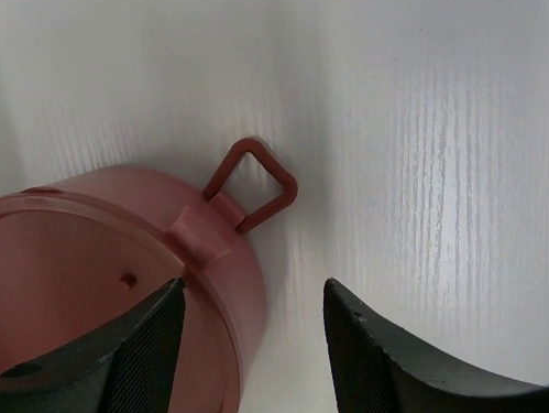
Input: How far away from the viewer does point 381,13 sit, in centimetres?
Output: 19.0 centimetres
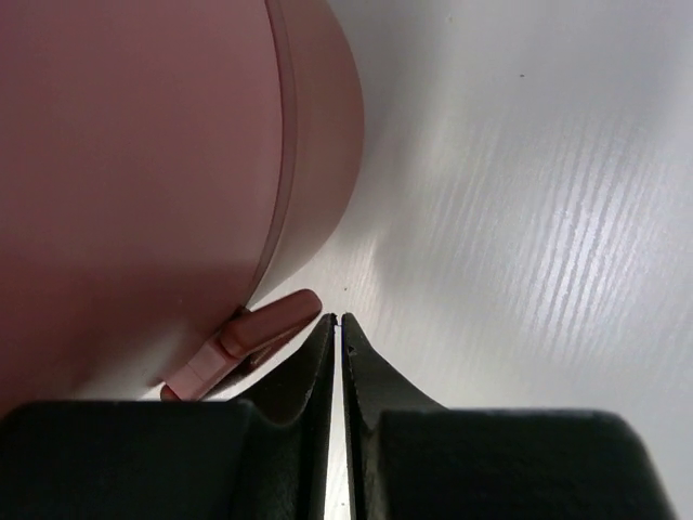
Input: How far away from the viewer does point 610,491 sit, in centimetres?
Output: 3.0 centimetres
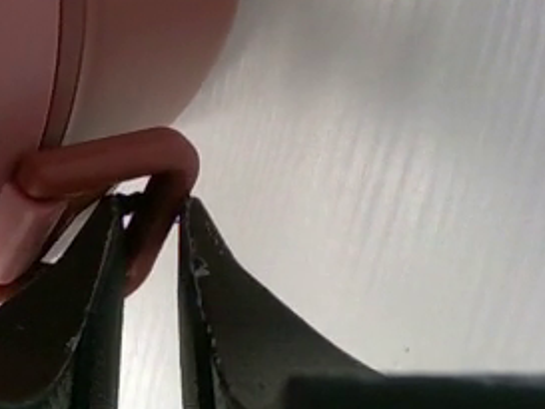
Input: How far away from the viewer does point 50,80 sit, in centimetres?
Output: 13.7 centimetres
